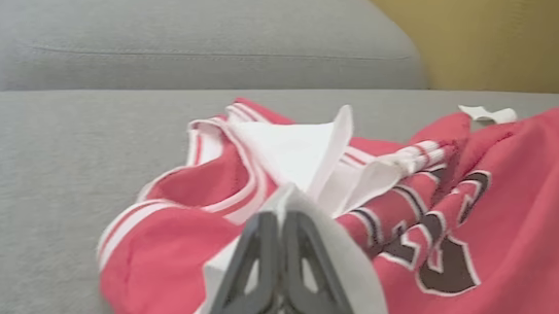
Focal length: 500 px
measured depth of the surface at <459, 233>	29.1 centimeters
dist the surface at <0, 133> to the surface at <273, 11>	41.3 centimeters
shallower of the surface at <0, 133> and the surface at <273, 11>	The surface at <0, 133>
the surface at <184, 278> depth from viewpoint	20.0 centimeters
